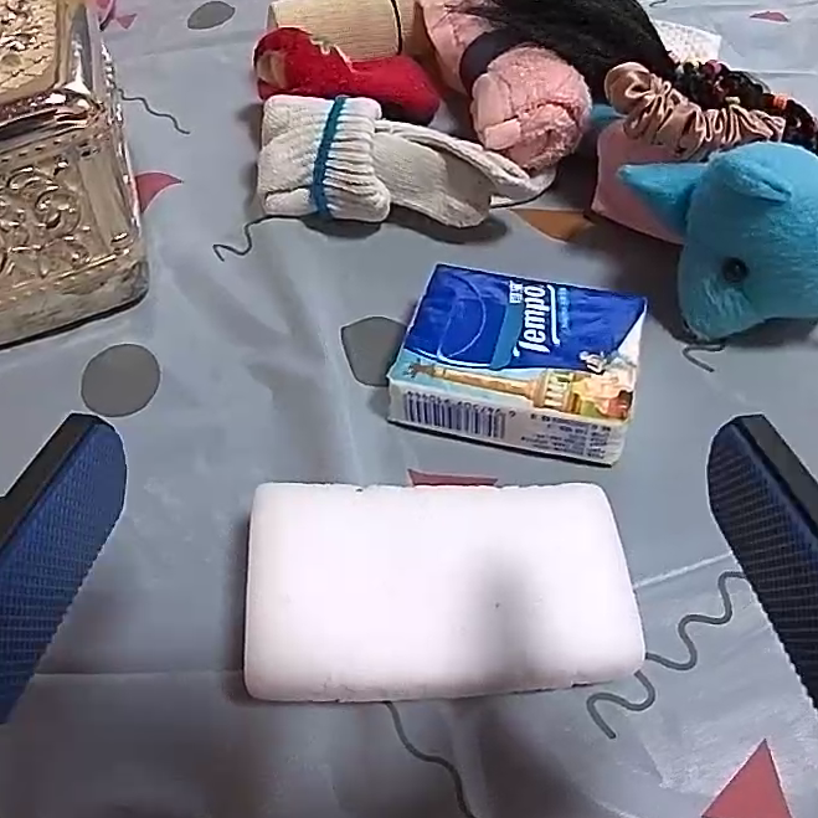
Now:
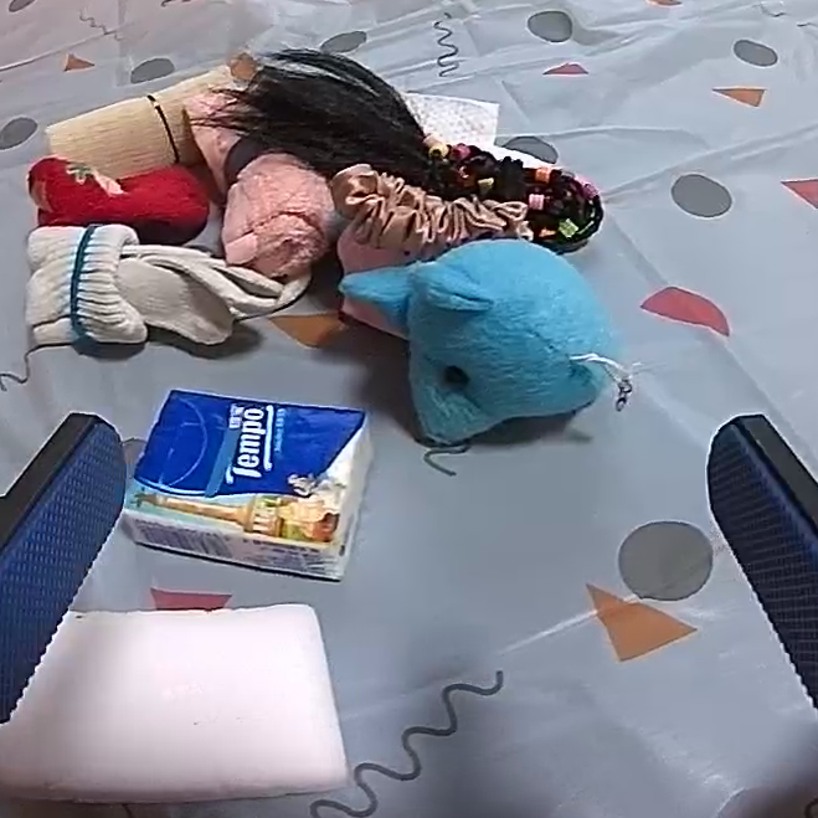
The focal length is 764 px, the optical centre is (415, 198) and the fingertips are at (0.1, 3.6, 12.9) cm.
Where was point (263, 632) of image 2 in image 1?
[558, 510]
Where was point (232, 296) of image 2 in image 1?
[503, 175]
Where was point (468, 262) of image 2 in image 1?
[762, 156]
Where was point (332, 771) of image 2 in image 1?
[630, 655]
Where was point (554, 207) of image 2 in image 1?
[789, 133]
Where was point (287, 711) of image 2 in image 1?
[587, 593]
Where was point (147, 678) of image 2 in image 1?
[440, 556]
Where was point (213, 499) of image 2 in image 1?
[500, 372]
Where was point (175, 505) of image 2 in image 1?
[456, 377]
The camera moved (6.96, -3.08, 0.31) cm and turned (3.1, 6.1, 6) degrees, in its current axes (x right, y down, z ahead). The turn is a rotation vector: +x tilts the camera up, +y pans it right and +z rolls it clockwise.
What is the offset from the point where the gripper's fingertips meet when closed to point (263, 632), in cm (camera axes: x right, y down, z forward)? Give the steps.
In image 1: (558, 510)
Lens distortion: too large to triangulate
Depth by eye ≈ 18.3 cm
Right of the camera ≈ -4.2 cm
Down from the camera ≈ 11.9 cm
Offset = (right, down, depth) - fingertips = (-4.2, 11.9, 18.3) - (0.1, 3.6, 12.9) = (-4.3, 8.3, 5.4) cm
Between the fingers? no
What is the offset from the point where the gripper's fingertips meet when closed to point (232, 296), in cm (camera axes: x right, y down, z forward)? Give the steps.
In image 1: (503, 175)
Lens distortion: small
Corrected for the turn = (503, 175) rotated by (-3.1, -6.1, -6) degrees = (421, 212)
Parallax in x = 421 - 232 = 189 px
Pixels from centre = 421 - 415 = 6 px
Depth = (focal length · move right - pixels from centre · move ahead) / parallax = (764 · 6.96 - 6 · 0.31) / 189 = (5317.44 - 1.86) / 189 = 5315.58 / 189 = 28.1 cm
Right of the camera ≈ -6.9 cm
Down from the camera ≈ 3.7 cm
Offset = (right, down, depth) - fingertips = (-6.9, 3.7, 28.1) - (0.1, 3.6, 12.9) = (-7.0, 0.1, 15.2) cm
Between the fingers? no
